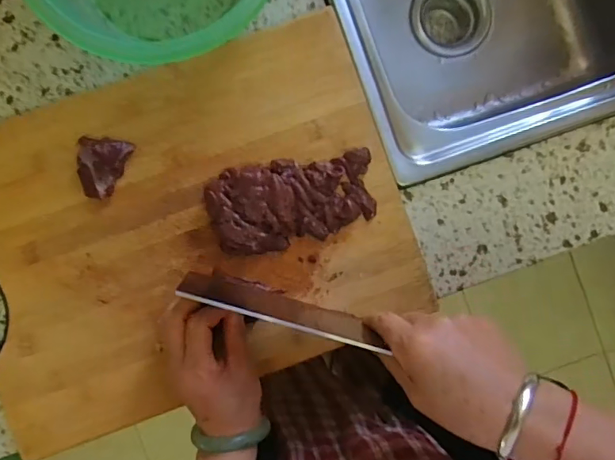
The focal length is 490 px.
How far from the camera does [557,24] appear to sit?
2.285 feet

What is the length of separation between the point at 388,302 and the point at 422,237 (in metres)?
0.074

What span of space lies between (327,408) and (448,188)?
11.90 inches

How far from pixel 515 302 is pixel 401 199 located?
96.6 centimetres

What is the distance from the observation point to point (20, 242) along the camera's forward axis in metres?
0.426

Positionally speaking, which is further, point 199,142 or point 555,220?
point 555,220

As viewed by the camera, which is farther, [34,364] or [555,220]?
[555,220]

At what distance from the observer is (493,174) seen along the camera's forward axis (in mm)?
484

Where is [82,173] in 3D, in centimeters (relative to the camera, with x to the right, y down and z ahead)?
(-19.5, -4.9, 41.8)

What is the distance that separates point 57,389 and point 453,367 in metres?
0.336

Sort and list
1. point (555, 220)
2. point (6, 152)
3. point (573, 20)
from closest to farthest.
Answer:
point (6, 152), point (555, 220), point (573, 20)

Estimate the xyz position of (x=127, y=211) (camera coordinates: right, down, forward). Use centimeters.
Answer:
(-16.0, -1.6, 43.3)

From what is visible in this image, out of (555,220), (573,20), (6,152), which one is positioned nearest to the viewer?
(6,152)

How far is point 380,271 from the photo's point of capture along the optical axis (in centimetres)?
45.1

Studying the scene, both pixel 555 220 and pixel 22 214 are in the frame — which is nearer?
pixel 22 214

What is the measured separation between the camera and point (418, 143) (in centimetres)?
49.6

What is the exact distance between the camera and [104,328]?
0.434 meters

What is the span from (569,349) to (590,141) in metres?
0.987

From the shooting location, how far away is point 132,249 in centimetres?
43.4

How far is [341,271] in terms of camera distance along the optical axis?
44.9 cm

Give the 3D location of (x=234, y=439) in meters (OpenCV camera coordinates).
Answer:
(-0.059, 0.169, 0.394)

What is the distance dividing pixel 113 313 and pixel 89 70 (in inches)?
8.90

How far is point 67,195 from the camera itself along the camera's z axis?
42.8cm
